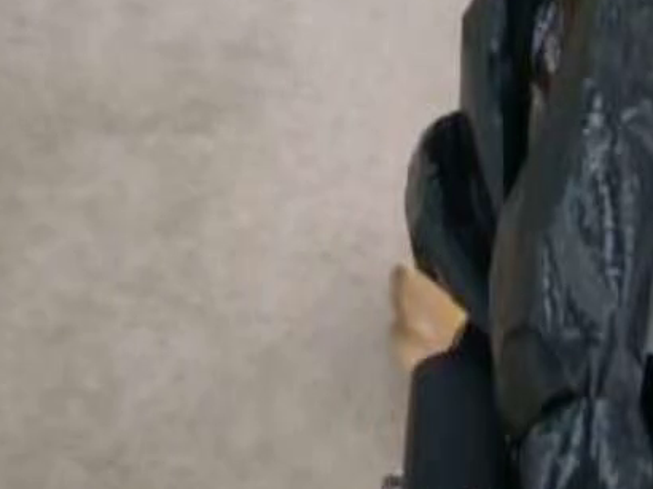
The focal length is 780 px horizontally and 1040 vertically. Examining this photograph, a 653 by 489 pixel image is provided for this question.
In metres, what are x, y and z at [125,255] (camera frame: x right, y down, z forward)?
(-0.167, 0.010, 0.704)

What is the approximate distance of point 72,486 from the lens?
0.561m

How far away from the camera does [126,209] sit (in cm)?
74.2

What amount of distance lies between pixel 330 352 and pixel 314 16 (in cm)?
44.3

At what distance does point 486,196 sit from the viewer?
13.4cm

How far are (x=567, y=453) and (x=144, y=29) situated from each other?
0.888 meters

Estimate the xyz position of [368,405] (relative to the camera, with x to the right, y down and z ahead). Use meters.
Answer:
(0.036, 0.099, 0.633)

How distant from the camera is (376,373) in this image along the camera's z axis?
2.144ft

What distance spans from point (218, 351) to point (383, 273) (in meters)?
0.165

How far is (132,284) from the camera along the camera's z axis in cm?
68.6

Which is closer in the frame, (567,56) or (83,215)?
(567,56)

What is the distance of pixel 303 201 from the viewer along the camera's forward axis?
2.564 feet

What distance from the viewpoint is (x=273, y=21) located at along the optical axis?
3.217ft

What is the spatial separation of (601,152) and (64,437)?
0.542 metres

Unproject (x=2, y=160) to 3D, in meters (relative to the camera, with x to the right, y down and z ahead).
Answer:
(-0.284, -0.053, 0.762)

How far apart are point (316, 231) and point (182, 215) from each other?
12.1cm

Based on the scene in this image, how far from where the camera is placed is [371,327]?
687 mm

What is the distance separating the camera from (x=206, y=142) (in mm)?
817

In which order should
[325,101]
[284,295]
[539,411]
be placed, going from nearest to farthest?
[539,411], [284,295], [325,101]

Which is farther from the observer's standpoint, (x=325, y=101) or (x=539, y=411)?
(x=325, y=101)

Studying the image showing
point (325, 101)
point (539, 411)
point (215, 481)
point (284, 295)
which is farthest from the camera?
point (325, 101)

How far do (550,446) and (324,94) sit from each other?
0.821 metres

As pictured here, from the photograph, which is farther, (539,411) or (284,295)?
(284,295)
